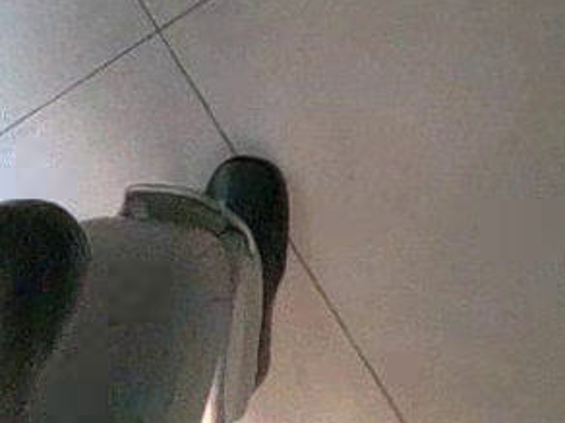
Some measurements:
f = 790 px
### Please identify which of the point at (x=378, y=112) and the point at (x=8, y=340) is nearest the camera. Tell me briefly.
The point at (x=8, y=340) is in front.

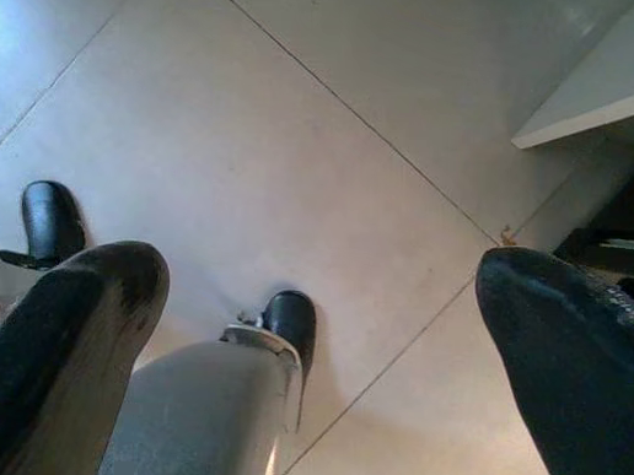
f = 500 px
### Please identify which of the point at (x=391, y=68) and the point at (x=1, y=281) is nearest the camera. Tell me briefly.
The point at (x=1, y=281) is in front.

